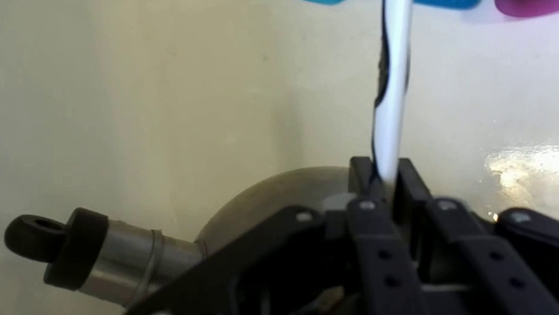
more distant of point (322,117) / point (126,301) = point (322,117)
camera range to point (550,28) (mm) = 309
point (354,308)–point (322,117) distance (mm) = 257
